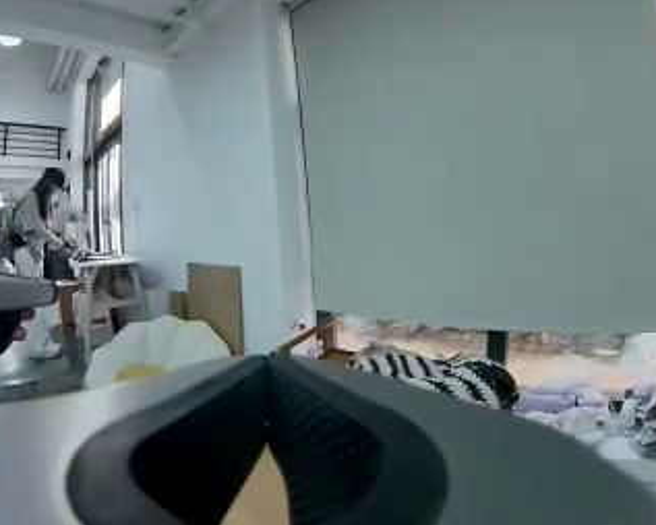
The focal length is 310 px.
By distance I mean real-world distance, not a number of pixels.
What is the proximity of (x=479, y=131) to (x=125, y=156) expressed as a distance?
3156mm

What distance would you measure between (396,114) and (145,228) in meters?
2.29

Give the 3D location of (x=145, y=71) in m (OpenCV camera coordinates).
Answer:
(-1.690, -1.764, 2.242)

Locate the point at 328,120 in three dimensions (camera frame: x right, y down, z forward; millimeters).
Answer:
(15, -720, 1489)

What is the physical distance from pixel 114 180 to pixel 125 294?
2488mm

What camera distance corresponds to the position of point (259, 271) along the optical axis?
1.65 metres

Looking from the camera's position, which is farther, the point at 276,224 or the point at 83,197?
the point at 83,197

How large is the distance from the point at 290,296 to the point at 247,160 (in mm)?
775

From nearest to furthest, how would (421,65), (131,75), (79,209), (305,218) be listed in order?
(421,65), (305,218), (131,75), (79,209)

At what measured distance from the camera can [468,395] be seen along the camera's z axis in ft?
2.71

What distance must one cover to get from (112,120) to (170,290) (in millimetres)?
3028

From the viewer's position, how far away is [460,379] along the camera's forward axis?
0.85m

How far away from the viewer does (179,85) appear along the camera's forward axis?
1.92 m

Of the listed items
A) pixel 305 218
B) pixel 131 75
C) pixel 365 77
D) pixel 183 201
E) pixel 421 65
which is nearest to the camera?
pixel 421 65

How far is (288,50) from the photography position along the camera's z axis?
5.001 ft

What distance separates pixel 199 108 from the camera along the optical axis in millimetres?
1793

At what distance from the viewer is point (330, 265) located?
1.62 m

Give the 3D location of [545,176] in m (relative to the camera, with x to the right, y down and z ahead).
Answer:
(0.780, -0.269, 0.993)

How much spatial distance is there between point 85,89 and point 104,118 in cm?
158.1

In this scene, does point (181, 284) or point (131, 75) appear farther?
point (131, 75)

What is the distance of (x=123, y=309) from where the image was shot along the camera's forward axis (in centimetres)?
221.5

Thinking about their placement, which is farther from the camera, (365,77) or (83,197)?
(83,197)

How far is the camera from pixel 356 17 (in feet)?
4.16
